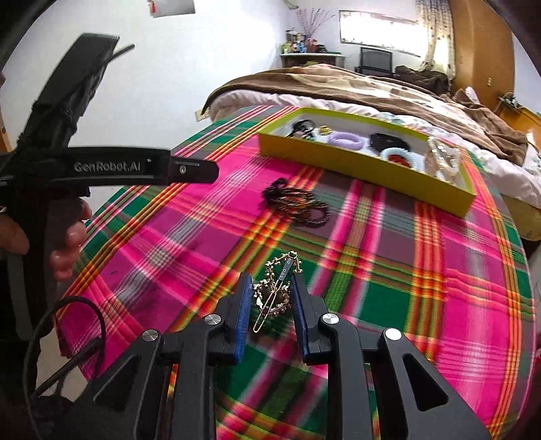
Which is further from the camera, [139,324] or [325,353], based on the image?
[139,324]

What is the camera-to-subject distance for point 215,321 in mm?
75

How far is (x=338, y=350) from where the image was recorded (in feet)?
0.19

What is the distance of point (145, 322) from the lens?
12.3 centimetres

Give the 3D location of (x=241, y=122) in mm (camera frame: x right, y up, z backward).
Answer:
(-57, 217, -391)

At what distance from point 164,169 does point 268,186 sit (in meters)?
0.14

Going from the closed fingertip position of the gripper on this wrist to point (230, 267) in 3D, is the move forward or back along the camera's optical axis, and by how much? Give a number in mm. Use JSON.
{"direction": "forward", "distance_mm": 25}

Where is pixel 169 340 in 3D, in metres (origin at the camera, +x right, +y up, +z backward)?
(-0.039, -0.044, -0.066)

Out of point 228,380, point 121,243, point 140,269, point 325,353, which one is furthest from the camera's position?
point 121,243

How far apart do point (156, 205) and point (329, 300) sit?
210 millimetres

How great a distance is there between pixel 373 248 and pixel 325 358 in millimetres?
113

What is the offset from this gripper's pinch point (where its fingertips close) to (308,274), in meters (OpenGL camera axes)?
(0.027, 0.003, -0.014)

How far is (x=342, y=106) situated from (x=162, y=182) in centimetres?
72.3

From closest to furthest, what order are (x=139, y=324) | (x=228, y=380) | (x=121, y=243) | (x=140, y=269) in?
1. (x=228, y=380)
2. (x=139, y=324)
3. (x=140, y=269)
4. (x=121, y=243)

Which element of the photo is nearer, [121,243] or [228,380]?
[228,380]

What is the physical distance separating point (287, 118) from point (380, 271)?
0.892 ft

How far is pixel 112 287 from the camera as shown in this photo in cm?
14.5

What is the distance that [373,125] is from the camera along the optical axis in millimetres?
282

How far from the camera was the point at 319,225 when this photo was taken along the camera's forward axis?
0.17 meters

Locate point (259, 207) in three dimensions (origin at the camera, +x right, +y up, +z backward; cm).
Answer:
(-0.9, 1.9, -19.8)

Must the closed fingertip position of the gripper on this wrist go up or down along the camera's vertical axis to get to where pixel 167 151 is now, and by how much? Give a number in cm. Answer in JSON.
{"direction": "up", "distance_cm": 7.5}

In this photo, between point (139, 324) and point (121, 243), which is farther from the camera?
point (121, 243)

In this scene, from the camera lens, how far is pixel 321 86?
81.1cm

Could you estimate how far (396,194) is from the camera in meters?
0.19

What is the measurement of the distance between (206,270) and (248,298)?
69mm

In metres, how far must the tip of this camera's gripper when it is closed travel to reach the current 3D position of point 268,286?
0.002

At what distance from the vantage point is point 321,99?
674 millimetres
